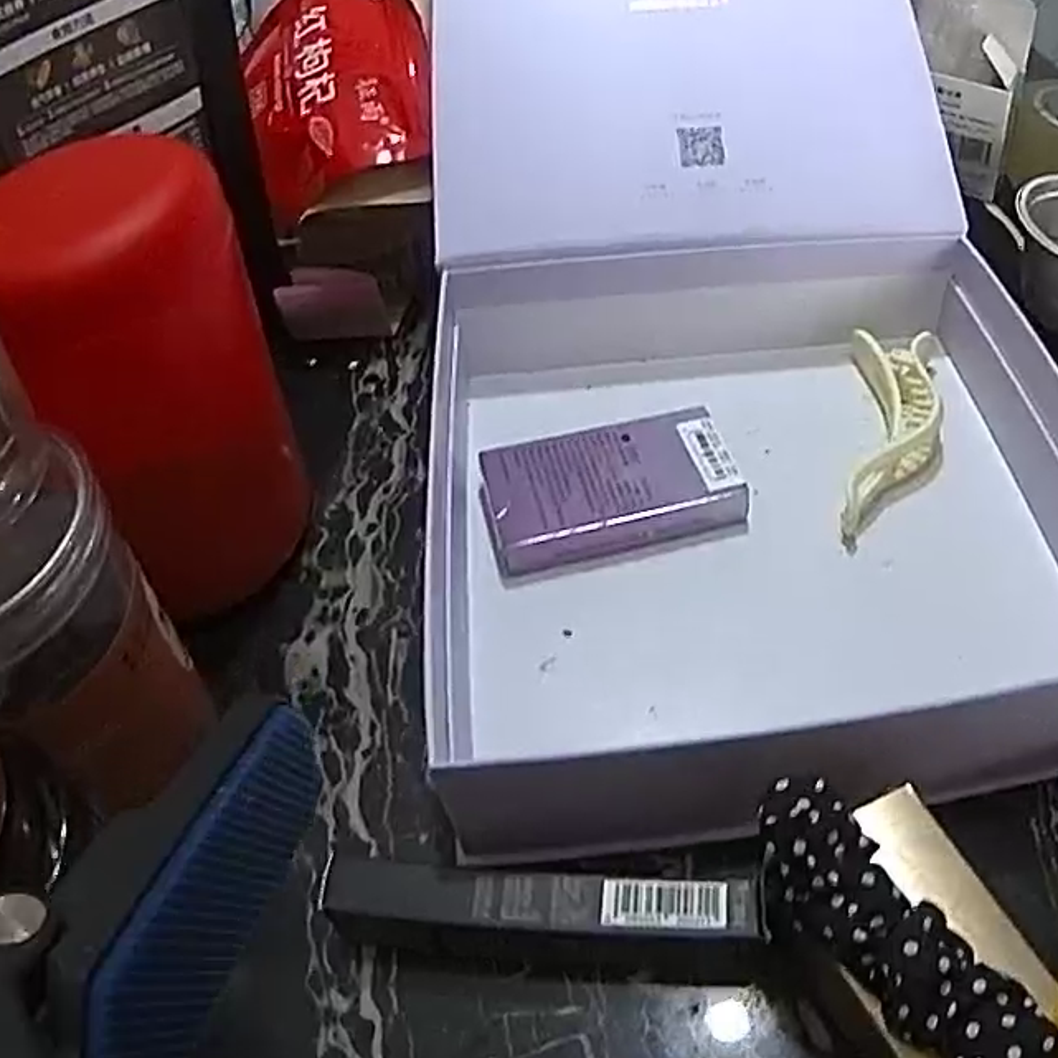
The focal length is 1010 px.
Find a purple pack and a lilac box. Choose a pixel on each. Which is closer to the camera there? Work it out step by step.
Purple pack: pixel (662, 477), depth ≈ 36.5 cm
Lilac box: pixel (689, 127), depth ≈ 41.7 cm
Depths: 36.5 < 41.7
Closer to the camera: purple pack
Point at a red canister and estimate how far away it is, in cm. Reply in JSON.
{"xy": [103, 255], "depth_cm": 24.8}
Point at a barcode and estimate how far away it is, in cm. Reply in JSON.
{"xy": [634, 903], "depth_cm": 24.1}
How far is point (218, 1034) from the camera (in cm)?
22.6
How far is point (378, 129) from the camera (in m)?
0.41
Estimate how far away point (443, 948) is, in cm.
24.7
